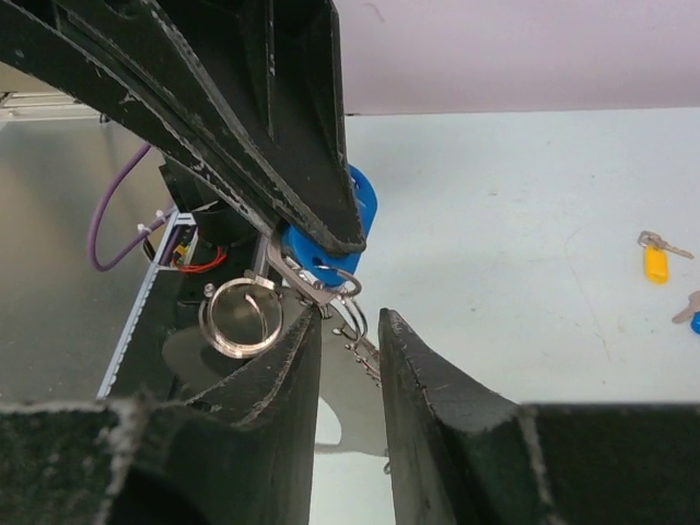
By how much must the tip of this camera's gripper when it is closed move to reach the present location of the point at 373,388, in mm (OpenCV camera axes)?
(21, 95, 269)

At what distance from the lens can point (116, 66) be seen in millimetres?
112

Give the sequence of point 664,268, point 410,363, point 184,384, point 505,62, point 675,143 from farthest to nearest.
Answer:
point 505,62 → point 675,143 → point 664,268 → point 184,384 → point 410,363

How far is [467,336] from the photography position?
446 mm

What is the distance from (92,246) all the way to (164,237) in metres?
0.080

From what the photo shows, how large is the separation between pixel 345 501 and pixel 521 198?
388 mm

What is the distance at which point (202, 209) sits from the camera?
0.449 meters

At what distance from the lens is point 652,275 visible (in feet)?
1.546

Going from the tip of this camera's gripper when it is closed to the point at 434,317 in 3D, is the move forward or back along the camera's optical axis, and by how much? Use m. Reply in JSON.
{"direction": "forward", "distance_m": 0.312}

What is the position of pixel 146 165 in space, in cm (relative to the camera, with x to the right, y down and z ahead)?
(-28.1, -13.3, 64.7)

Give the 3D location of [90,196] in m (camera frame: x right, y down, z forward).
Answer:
(-0.340, -0.087, 0.613)

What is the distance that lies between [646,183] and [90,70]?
61.4cm

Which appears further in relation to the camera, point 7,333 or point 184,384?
point 7,333

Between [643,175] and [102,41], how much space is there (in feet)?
2.047

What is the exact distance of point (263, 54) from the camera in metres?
0.124

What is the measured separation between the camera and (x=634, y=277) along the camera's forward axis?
0.475 m

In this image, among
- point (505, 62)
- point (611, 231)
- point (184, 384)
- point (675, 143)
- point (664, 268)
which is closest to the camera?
point (184, 384)

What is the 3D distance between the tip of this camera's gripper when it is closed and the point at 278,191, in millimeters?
50

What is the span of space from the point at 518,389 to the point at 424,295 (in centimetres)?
12.7

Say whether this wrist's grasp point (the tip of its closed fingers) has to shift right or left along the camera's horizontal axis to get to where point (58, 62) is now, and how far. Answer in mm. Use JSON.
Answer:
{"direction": "left", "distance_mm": 71}

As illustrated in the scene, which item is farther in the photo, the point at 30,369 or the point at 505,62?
the point at 505,62

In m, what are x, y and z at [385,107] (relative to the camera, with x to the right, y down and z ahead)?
(0.057, -0.248, 0.756)

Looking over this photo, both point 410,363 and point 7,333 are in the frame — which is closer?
point 410,363

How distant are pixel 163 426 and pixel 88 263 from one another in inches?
22.83

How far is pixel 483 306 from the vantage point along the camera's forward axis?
465mm

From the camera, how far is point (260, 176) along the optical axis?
0.385 ft

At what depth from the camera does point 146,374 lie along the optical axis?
43.6 centimetres
